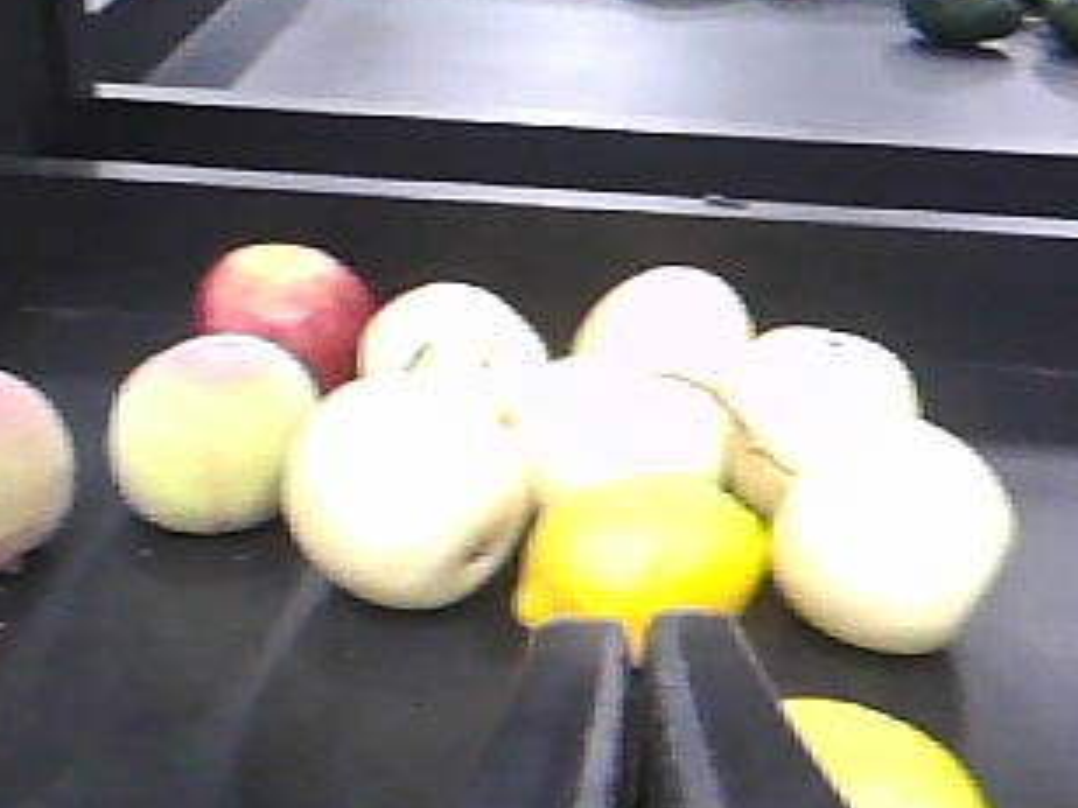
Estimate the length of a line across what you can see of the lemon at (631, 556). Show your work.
Physical span ≈ 7.9 cm
Opposite edges: (534, 530), (757, 590)
Span in the image = √((757 − 534)² + (590 − 530)²) = 231 px
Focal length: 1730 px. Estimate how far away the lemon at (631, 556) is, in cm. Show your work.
Depth = focal length × physical span ÷ span in the image = 1730 × 7.9 ÷ 231 = 59.2 cm
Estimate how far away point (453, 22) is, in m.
1.334
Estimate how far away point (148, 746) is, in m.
0.548
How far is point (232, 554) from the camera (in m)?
0.653
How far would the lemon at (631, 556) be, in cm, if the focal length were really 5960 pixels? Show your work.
Depth = focal length × physical span ÷ span in the image = 5960 × 7.9 ÷ 231 = 203.8 cm
